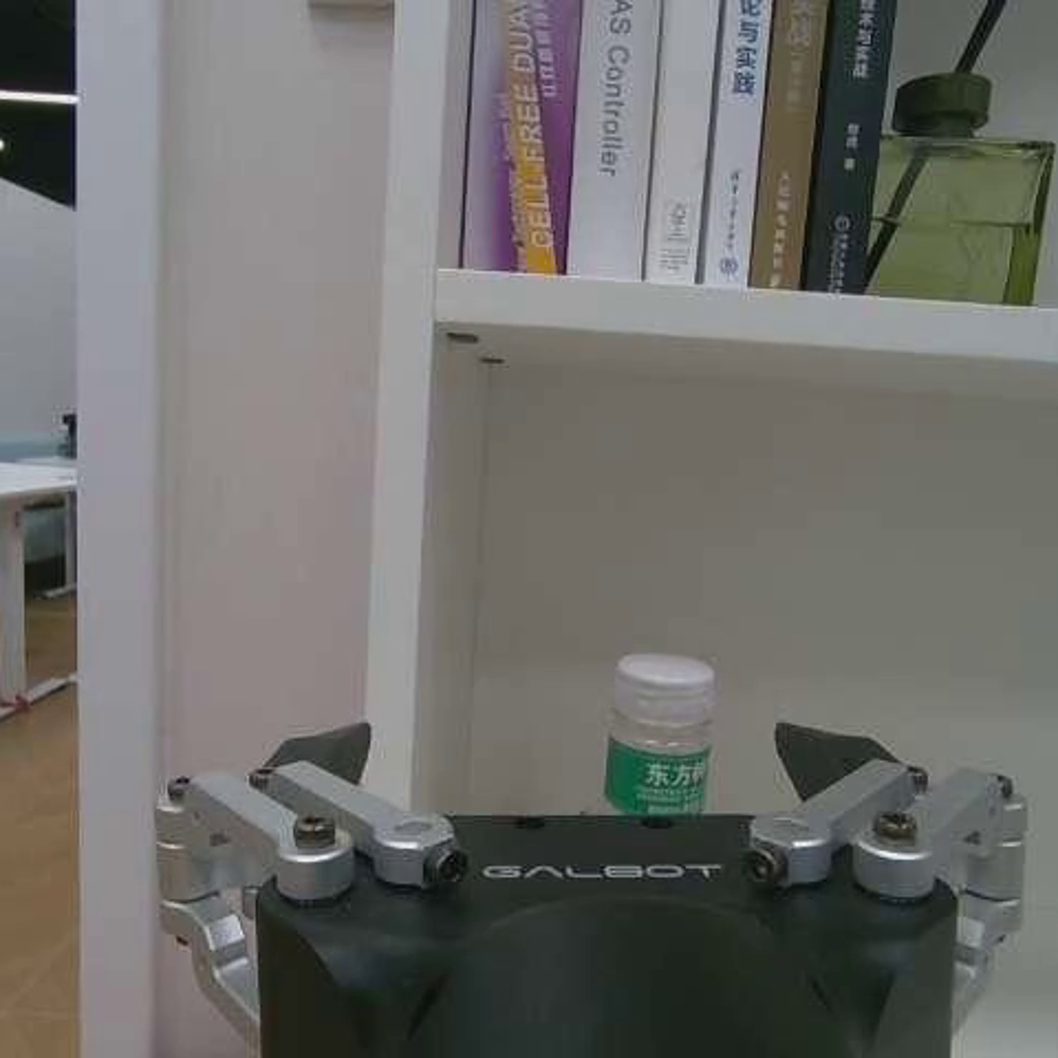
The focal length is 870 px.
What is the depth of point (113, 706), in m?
0.566
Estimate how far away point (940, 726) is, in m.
0.554
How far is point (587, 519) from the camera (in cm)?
54.2
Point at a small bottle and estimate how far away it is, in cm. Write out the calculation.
Location: (662, 717)
Endpoints: (611, 731), (710, 740)
Size in the image = sqrt((710 - 611)^2 + (740 - 731)^2) = 99 px
Physical size ≈ 3.9 cm
Depth = focal length * physical size / size in the image = 870 * 3.9 / 99 = 34.3 cm
